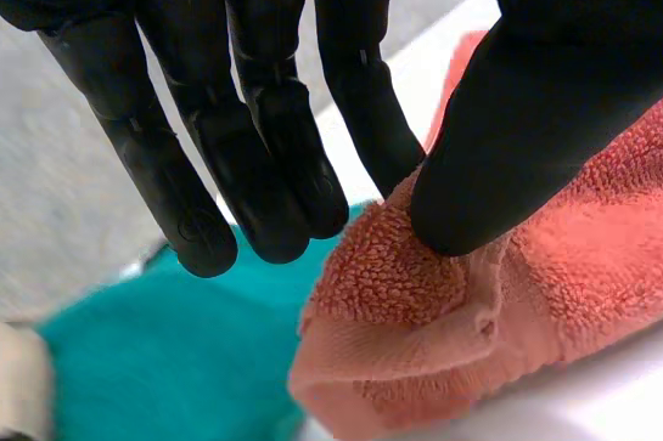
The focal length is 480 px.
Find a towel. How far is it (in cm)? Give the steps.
Location: (178, 418)
Edge pixels: (56, 376), (298, 424)
Apparent span = sqrt((298 - 56)^2 + (424 - 376)^2) = 247 px
Actual span ≈ 11.5 cm
Distance from the camera = focal length * actual span / apparent span = 480 * 11.5 / 247 = 22.3 cm
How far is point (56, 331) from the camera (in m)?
0.247
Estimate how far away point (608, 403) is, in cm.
15.5
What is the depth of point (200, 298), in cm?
27.1
